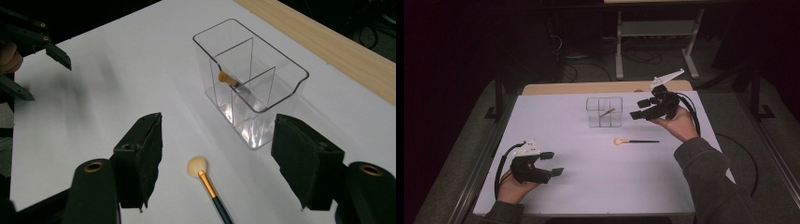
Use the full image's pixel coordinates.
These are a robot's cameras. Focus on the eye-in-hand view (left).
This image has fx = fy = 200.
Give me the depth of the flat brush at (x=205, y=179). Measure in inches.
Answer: roughly 9.5 in
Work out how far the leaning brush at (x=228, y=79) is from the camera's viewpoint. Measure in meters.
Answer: roughly 0.184 m
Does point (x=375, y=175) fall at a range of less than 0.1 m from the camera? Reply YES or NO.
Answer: YES
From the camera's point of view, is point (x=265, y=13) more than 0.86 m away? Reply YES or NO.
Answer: NO
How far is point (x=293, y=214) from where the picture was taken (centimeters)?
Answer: roughly 21.2 cm
